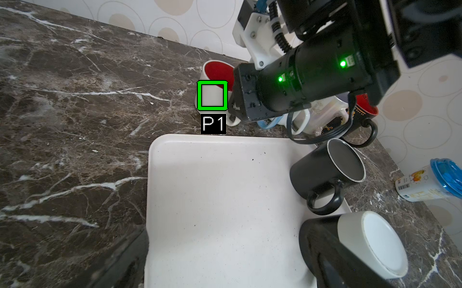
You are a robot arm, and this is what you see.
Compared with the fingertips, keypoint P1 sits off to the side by 0.026m left.
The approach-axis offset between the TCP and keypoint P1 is 0.230m.
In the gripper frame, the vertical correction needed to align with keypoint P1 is 0.033m up.
